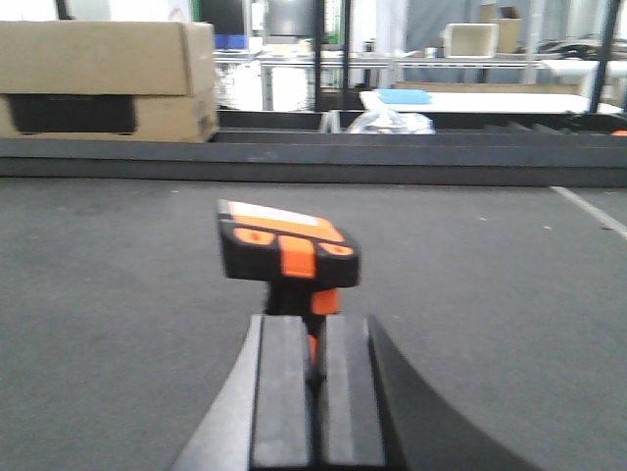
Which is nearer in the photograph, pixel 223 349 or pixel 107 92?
pixel 223 349

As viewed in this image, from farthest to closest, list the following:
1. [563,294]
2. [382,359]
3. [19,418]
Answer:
[563,294] > [19,418] > [382,359]

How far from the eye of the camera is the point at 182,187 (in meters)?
0.94

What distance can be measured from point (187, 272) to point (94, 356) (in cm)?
17.6

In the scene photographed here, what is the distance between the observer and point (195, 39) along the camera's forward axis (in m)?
0.98

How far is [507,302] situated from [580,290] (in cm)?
9.8

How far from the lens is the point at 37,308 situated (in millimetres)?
547

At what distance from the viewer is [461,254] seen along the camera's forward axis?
681 mm

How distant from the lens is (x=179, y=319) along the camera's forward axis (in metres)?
0.53

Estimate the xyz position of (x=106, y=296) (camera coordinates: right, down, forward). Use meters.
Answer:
(-0.243, 0.089, 0.572)

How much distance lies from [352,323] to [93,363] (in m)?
0.42

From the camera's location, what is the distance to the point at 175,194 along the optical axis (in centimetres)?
89.7

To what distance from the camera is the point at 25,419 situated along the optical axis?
1.297ft

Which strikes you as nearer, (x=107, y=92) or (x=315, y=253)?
(x=315, y=253)

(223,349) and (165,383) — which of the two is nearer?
(165,383)

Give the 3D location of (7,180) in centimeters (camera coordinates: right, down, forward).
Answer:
(-60.9, -8.2, 97.0)

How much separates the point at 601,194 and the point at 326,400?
97.7cm

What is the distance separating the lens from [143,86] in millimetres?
940

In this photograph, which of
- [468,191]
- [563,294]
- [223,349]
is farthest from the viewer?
[468,191]

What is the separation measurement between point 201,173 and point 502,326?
652 millimetres

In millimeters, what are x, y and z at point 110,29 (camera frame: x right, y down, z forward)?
(-375, -353, 899)

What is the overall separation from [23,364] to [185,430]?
0.616 feet

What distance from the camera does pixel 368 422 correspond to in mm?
85
